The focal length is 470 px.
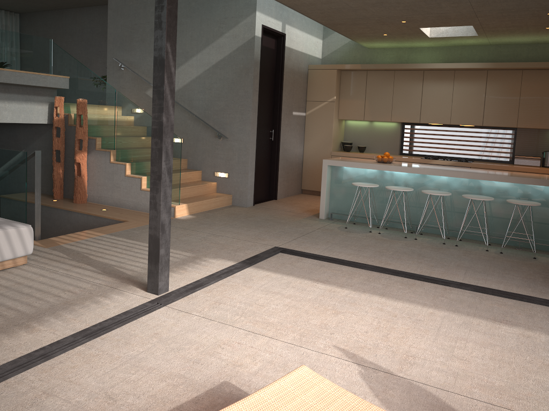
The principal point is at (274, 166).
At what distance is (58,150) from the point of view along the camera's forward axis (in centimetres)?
779

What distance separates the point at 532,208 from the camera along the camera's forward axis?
593 centimetres

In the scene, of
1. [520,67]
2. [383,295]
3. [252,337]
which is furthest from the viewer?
[520,67]

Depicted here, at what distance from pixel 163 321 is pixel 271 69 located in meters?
5.76

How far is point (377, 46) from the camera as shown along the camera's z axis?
9.01 m

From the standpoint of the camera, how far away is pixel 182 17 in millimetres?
8175

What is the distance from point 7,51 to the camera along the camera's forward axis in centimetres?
687

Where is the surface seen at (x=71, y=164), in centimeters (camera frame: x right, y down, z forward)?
(-328, -2, 766)

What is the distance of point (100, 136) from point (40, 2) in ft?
25.1

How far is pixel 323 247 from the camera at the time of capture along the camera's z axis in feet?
18.0

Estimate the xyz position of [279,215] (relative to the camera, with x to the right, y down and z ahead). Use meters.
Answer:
(0.08, 0.76, 7.24)

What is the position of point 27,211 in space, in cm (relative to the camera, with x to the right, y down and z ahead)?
(-385, 71, 739)

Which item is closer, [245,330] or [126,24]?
[245,330]

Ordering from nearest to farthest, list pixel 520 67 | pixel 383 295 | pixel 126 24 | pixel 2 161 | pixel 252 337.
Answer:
pixel 252 337 < pixel 383 295 < pixel 2 161 < pixel 520 67 < pixel 126 24

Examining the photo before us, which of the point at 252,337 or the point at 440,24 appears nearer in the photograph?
the point at 252,337

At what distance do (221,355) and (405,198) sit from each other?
173 inches

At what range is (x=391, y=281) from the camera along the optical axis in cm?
447

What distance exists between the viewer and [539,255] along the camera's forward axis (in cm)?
567

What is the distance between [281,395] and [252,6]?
651 centimetres

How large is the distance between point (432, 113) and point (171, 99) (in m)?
6.00

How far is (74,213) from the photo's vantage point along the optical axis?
6.87 metres

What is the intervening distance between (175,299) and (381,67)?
628 cm

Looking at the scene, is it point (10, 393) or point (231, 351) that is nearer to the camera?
point (10, 393)
